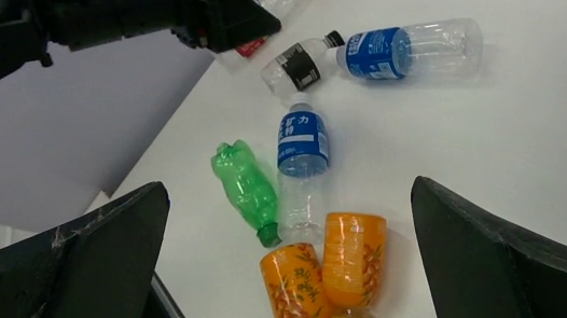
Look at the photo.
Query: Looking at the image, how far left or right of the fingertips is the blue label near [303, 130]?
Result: Right 0.6 cm.
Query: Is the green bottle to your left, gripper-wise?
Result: Yes.
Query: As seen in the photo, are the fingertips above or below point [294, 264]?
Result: Above.
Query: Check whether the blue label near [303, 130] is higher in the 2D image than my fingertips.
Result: Yes.
